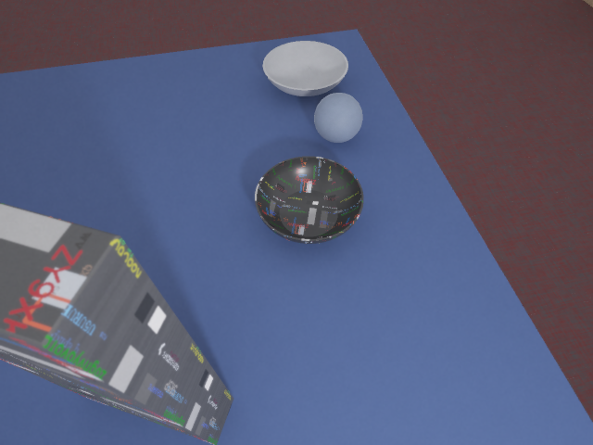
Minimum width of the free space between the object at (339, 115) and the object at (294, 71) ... 32 mm
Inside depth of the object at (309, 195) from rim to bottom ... 30 mm
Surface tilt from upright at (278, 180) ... 37°
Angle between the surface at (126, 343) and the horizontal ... 90°
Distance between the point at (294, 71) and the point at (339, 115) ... 173 mm
